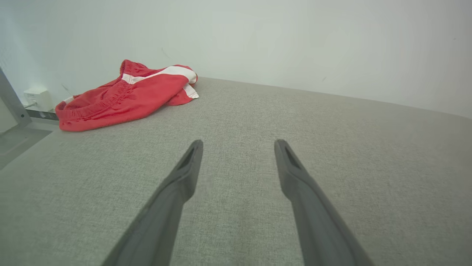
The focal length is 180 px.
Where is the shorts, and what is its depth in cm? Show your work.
Position in the image: (125, 96)
Endpoints: (55, 108), (195, 73)
Apparent size = sqrt((195 - 55)^2 + (108 - 73)^2) = 144 px
Actual size ≈ 25.9 cm
Distance from the camera = focal length * actual size / apparent size = 180 * 25.9 / 144 = 32.4 cm
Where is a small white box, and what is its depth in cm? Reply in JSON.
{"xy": [37, 98], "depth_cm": 71.4}
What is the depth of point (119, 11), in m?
0.568
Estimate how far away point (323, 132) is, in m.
0.295
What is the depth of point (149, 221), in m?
0.061
